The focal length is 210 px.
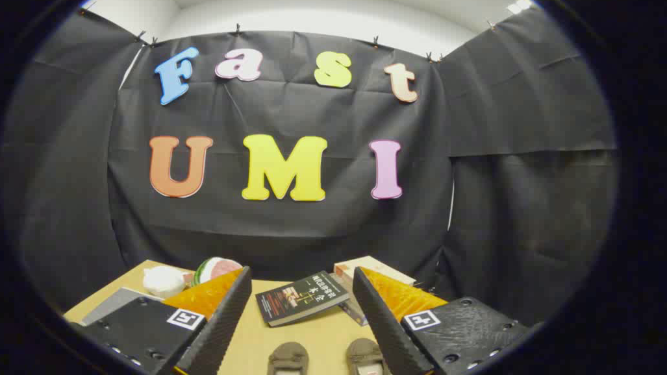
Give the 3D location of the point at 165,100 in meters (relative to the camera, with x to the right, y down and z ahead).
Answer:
(-0.825, -0.491, 0.692)

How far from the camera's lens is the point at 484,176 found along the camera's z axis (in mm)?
832

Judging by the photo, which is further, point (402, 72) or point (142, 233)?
point (402, 72)

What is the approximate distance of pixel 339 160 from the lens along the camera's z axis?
2.974ft

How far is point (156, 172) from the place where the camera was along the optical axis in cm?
70.7

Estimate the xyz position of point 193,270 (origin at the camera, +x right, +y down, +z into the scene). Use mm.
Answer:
(-628, 459, 736)

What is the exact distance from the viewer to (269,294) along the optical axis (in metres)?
0.569

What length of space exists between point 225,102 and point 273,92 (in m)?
0.231

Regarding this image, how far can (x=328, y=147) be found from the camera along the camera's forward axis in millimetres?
895

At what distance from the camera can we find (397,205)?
38.60 inches

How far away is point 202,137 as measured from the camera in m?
0.772

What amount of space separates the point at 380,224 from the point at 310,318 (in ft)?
1.904

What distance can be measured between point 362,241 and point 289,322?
558 mm

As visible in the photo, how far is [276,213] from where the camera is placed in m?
0.839

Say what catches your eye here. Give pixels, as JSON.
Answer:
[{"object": "grey flat panel", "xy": [113, 306]}]

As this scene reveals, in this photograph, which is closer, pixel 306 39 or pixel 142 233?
pixel 142 233

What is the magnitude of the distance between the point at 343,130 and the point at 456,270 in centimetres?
102.1
